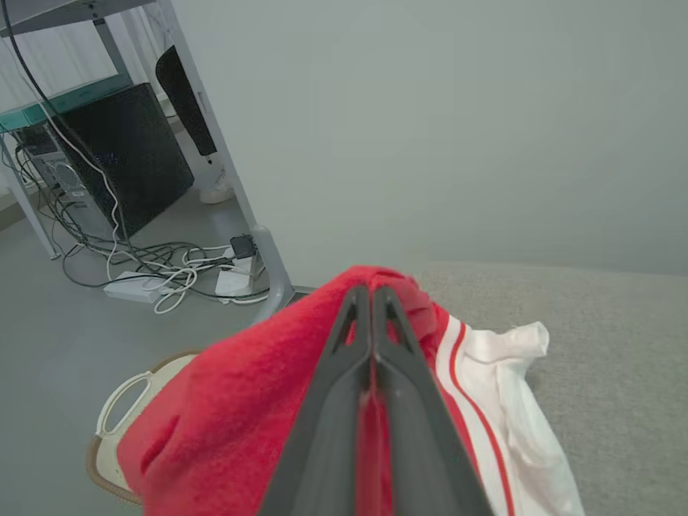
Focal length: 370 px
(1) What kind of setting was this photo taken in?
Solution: It looks like an indoor workspace with a grey floor, a light-coloured panel and computer equipment.
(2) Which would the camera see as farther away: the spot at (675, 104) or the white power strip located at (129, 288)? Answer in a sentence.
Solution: Of the spot at (675, 104) and the white power strip located at (129, 288), the camera is farther from the white power strip located at (129, 288).
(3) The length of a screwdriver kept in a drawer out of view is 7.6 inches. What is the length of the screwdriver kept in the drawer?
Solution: The screwdriver is 7.6 inches long.
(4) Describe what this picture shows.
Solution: A dark gripper is at a bunched-up red and white cloth, with a grey surface to the right and computer equipment and tangled cables on the floor in the background.
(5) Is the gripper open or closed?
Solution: The gripper looks closed, with the tips of its fingers together.
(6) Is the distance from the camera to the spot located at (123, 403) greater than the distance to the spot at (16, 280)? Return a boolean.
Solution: False
